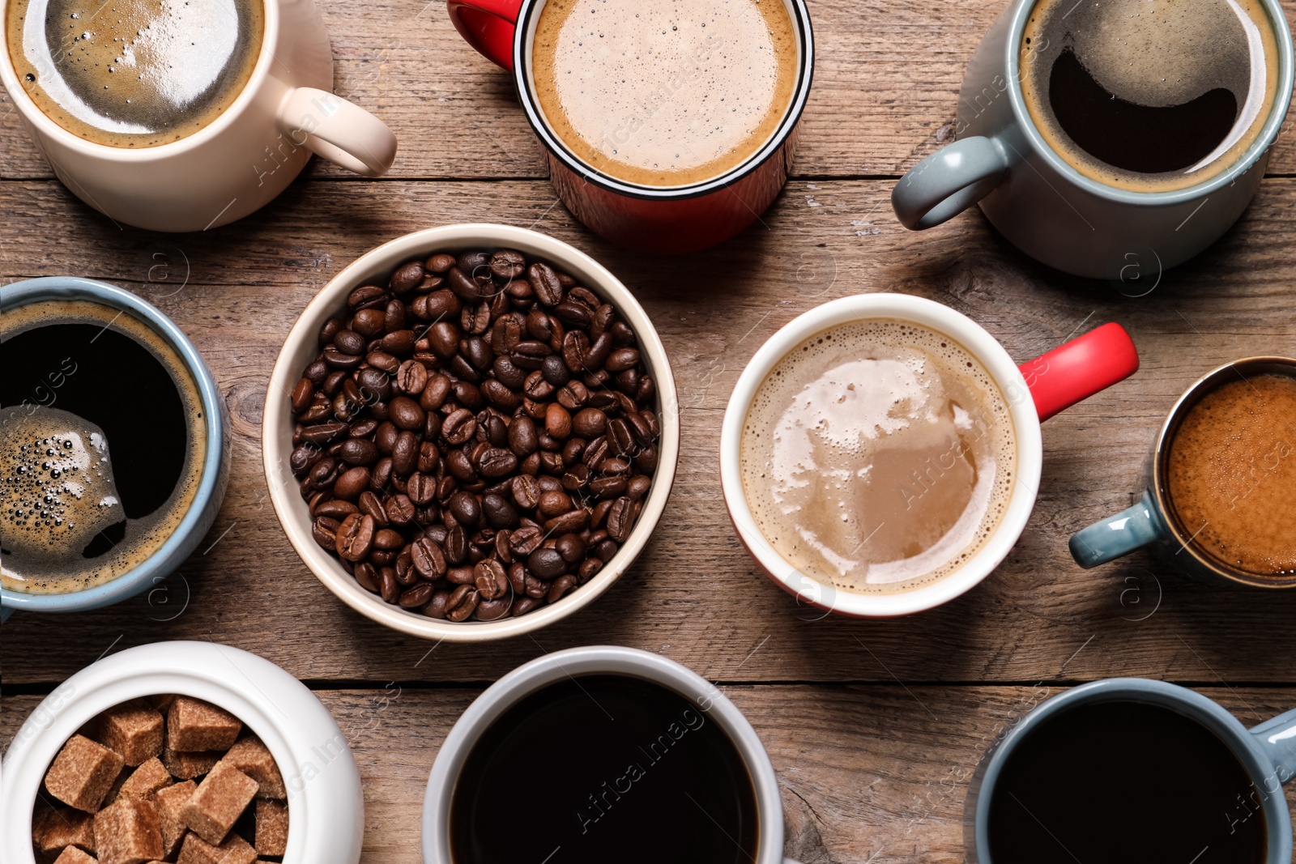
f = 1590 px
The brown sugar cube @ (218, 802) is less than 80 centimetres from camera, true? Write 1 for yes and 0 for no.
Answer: 1
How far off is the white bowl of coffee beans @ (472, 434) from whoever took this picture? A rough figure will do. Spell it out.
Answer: forty-six centimetres
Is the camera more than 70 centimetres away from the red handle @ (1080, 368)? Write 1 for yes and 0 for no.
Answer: 0
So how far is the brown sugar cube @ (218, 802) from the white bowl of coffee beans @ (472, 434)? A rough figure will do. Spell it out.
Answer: twelve centimetres
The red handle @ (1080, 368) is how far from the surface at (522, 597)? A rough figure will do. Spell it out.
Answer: seventeen centimetres
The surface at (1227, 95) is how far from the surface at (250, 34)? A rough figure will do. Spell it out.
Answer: twenty-eight centimetres
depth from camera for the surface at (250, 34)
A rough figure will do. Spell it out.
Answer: forty-six centimetres
